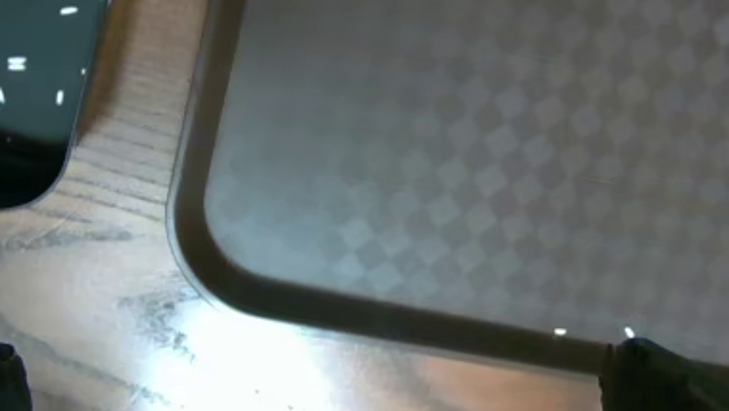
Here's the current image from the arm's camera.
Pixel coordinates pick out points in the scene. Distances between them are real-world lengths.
Between pixel x=612, y=16 and pixel x=655, y=388, the distance is 0.23 m.
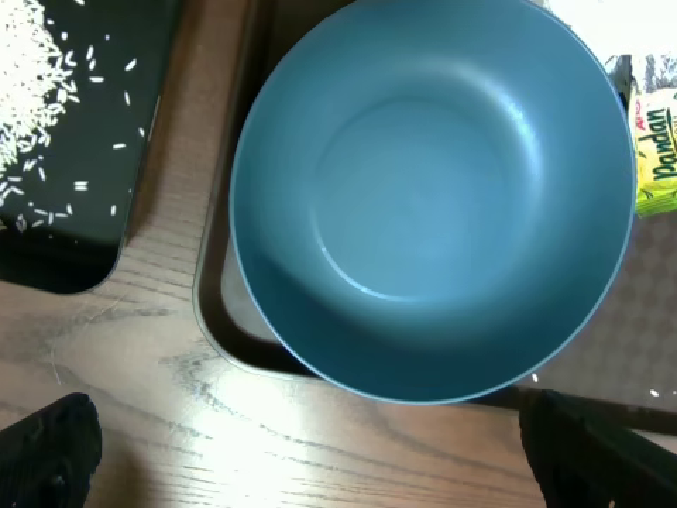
Between pixel x=274, y=110 and pixel x=405, y=271, the distance is 0.12 m.
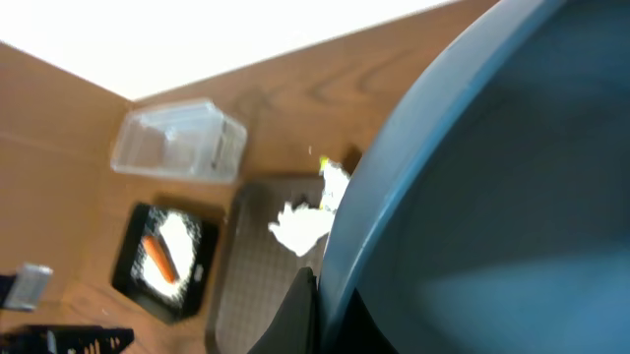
Between pixel x=493, y=305 and pixel x=103, y=132, the distance is 1.08 m.
